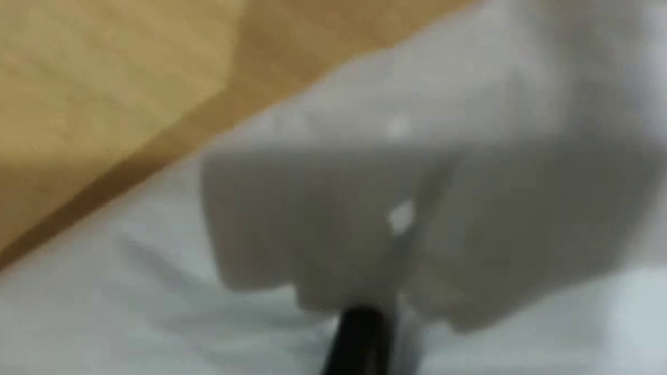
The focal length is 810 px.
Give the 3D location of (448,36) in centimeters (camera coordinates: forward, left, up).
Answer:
(14.2, -2.0, 2.6)

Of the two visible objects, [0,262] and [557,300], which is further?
[0,262]

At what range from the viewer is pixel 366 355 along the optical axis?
0.136 metres

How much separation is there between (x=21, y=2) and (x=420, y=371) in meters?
0.102

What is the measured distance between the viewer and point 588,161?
14.4 cm

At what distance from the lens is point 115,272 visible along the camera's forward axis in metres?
0.161

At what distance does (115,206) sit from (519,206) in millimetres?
76

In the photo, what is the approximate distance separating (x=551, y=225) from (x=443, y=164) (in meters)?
0.023

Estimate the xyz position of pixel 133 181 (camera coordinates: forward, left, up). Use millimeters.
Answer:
(163, 38, 1)

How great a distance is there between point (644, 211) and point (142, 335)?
10.0cm

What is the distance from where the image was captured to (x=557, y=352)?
0.153 m

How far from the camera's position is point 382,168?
0.493 ft

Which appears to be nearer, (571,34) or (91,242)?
(571,34)

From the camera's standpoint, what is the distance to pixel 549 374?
15.4 cm

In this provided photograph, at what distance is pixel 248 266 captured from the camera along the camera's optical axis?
0.519 feet

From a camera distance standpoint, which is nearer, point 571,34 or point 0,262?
point 571,34

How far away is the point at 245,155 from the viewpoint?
0.152 metres

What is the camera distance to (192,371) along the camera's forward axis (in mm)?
166

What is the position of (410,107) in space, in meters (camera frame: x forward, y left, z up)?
(0.146, -0.014, 0.014)

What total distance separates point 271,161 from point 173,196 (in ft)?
0.065
